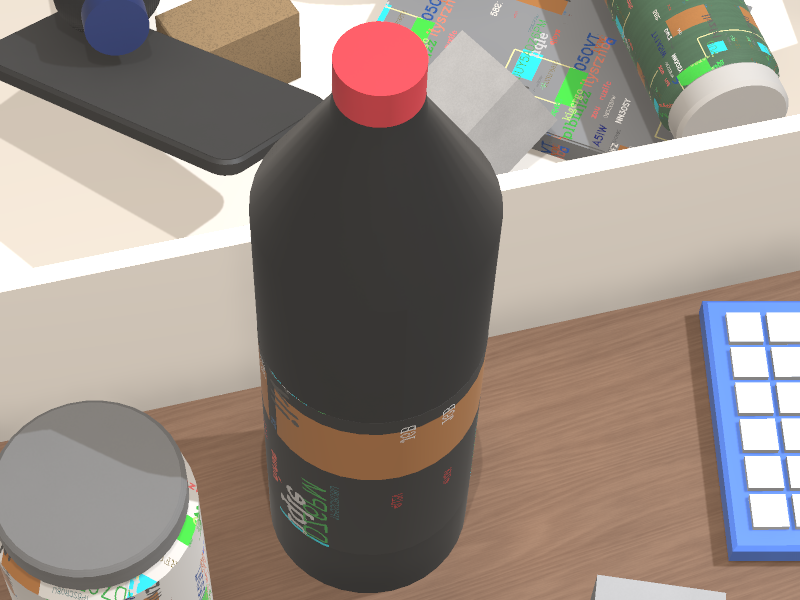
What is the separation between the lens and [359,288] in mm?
625

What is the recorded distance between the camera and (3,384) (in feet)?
2.691

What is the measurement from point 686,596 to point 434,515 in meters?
0.114

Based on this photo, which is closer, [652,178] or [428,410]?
[428,410]

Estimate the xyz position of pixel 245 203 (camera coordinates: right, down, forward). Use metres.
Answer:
(-0.076, -0.048, 0.931)

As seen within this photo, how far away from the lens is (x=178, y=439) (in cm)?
86.4

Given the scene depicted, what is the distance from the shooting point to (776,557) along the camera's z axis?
2.735 feet

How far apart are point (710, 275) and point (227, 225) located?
0.235 meters

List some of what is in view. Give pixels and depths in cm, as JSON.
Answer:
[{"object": "jar", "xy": [100, 509], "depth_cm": 68.5}, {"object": "phone", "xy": [158, 94], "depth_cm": 86.6}]

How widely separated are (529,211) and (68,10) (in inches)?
9.55

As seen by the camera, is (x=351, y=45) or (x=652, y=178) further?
(x=652, y=178)

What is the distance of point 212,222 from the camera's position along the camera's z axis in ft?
3.034

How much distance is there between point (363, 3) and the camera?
3.290 ft

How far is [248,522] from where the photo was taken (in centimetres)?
84.2

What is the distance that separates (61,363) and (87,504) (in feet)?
0.473

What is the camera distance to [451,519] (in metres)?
0.804

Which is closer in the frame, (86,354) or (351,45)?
(351,45)

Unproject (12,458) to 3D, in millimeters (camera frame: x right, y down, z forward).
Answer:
(-143, 58, 695)
